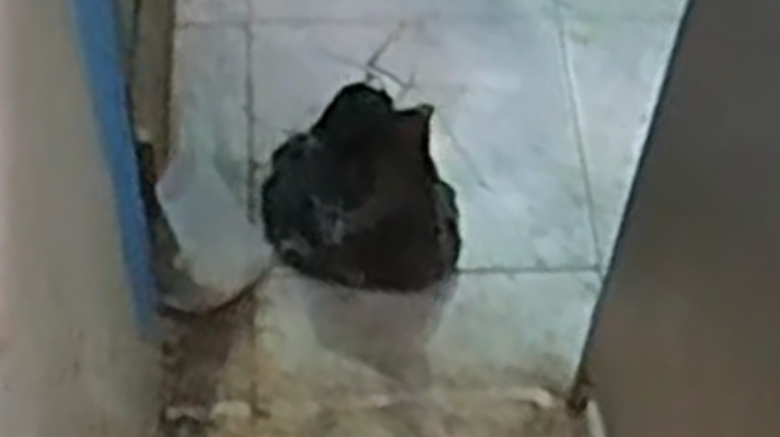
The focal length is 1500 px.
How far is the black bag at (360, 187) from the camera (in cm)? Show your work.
Opposite edges: (360, 81), (361, 291)
True span ≈ 23.7 cm
Apparent span = √((361 − 360)² + (291 − 81)²) = 210 px
Depth = focal length × true span ÷ apparent span = 1500 × 23.7 ÷ 210 = 169.3 cm
